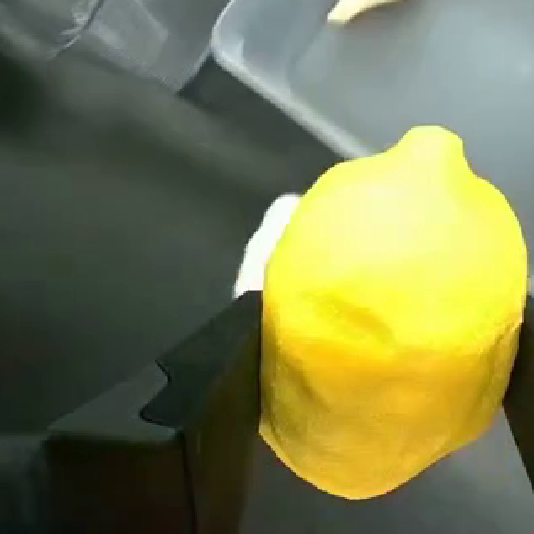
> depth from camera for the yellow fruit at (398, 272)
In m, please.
Approximately 0.084 meters.
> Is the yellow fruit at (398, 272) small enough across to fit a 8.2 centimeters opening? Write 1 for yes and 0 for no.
1
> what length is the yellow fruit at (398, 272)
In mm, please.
Best guess, 61 millimeters.
